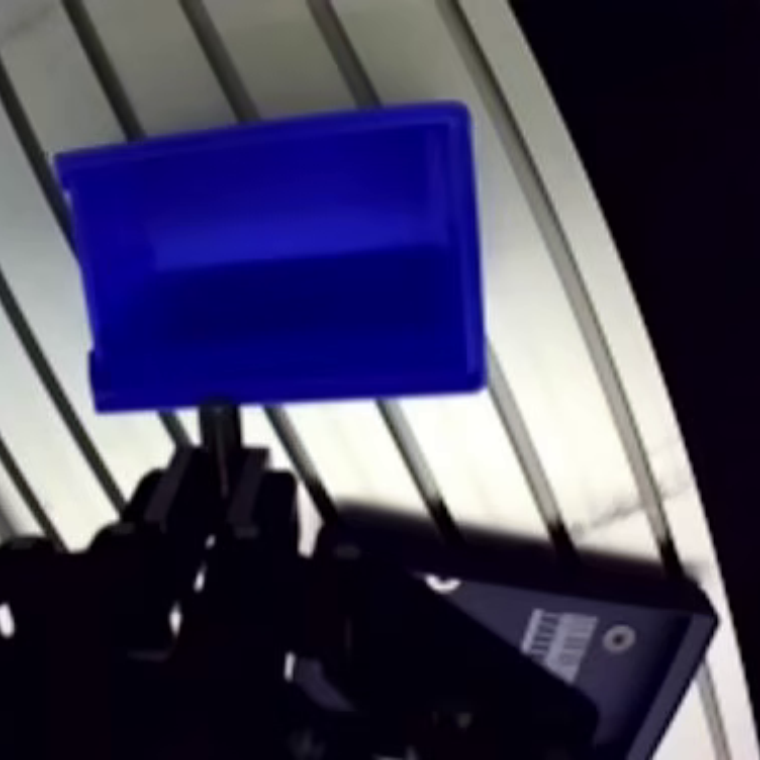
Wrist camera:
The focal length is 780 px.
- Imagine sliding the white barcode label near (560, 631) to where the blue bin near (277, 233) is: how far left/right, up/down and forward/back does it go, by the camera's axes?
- Left 14.1 cm / up 19.5 cm / back 5.0 cm
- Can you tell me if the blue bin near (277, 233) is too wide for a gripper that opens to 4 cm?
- Yes
